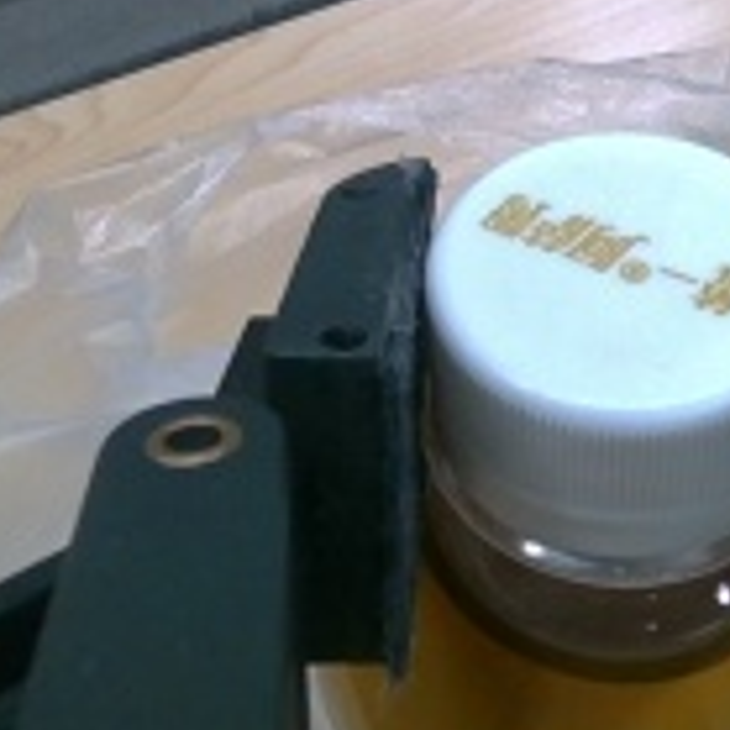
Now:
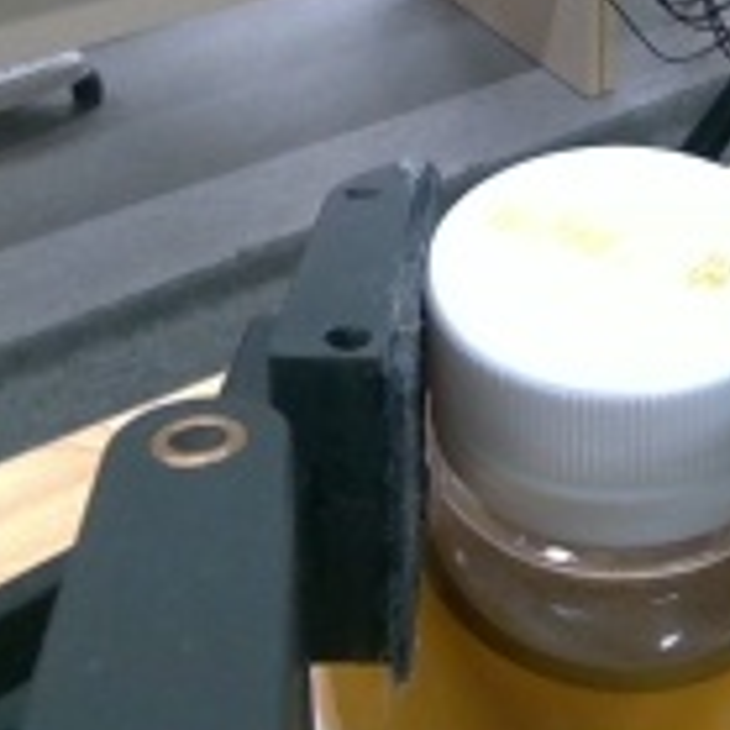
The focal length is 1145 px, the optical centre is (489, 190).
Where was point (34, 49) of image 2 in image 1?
out of view
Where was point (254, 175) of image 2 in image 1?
out of view
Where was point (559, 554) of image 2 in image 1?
moved
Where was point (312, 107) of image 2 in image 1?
out of view
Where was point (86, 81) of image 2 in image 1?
out of view
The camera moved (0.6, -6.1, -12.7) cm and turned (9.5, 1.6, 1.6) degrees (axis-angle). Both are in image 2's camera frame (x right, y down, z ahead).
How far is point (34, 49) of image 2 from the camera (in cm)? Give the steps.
Same point in image 1: out of view, so can't triangulate
Estimated depth ≈ 137.3 cm
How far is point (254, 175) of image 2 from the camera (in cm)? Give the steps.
Same point in image 1: out of view, so can't triangulate
Estimated depth ≈ 172.9 cm
